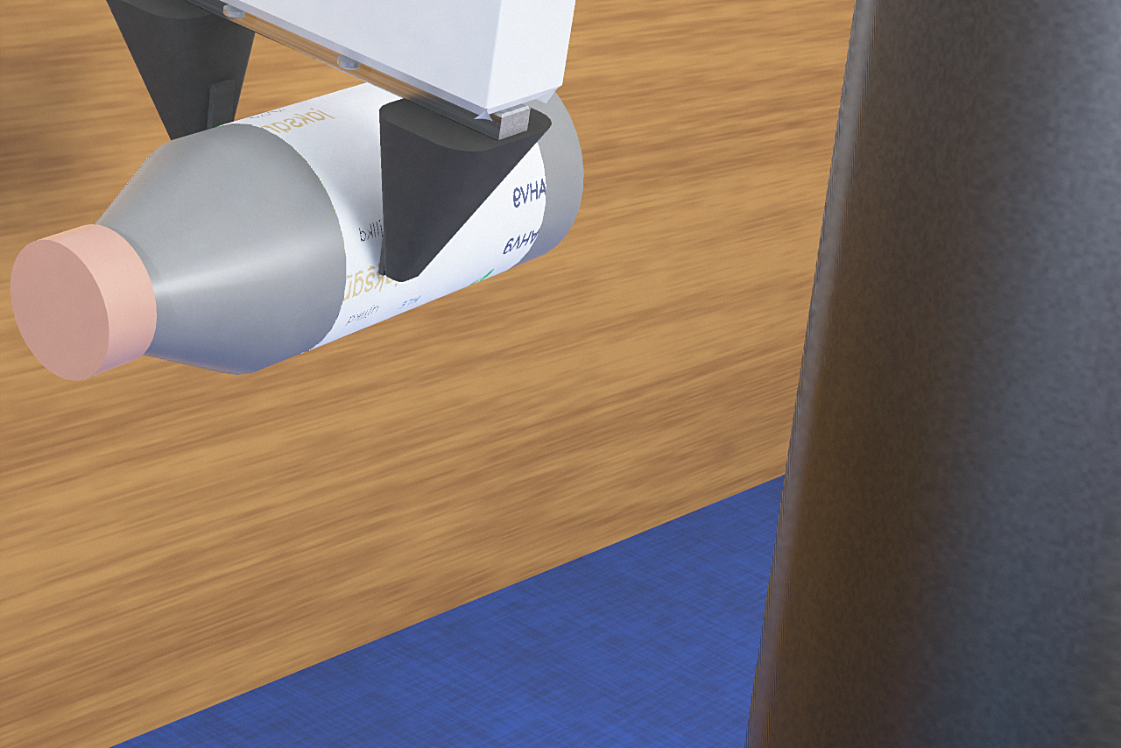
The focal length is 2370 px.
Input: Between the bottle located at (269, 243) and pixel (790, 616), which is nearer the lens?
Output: pixel (790, 616)
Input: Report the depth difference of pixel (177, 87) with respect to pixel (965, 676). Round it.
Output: 0.33 meters
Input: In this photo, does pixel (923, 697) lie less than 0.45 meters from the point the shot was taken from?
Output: yes
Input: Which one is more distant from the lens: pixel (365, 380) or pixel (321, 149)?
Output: pixel (365, 380)
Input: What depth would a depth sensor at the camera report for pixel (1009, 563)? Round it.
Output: 0.20 meters
